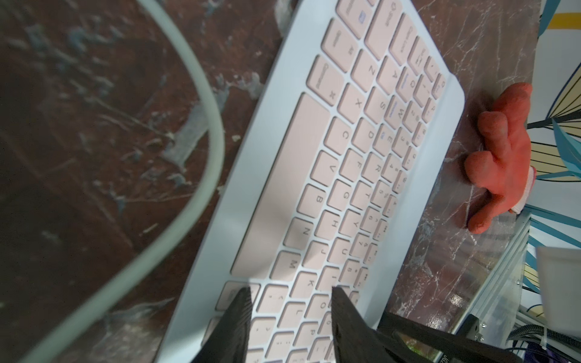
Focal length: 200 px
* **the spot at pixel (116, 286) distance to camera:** 7 centimeters.
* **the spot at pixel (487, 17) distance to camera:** 16 centimeters.
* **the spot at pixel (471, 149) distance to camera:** 20 centimeters.
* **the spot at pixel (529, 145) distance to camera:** 25 centimeters.
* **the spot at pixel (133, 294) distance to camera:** 8 centimeters.
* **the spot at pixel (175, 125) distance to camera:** 7 centimeters.
